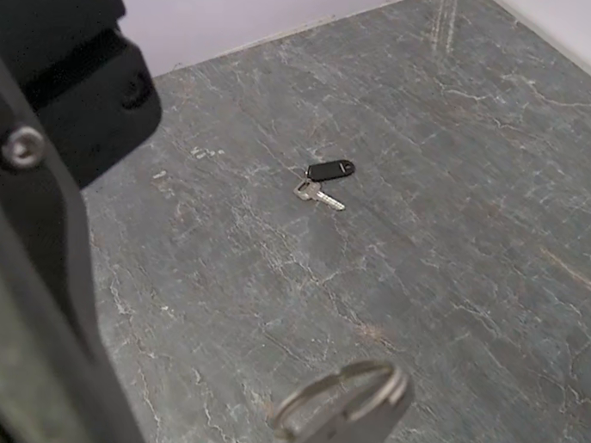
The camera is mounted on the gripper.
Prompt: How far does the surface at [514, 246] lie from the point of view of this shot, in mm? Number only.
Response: 516

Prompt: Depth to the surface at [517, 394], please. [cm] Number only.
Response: 42.3

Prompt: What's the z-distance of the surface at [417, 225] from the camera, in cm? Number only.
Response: 53.4

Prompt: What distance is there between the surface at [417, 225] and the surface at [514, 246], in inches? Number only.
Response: 3.2

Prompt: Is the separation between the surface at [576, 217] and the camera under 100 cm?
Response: yes

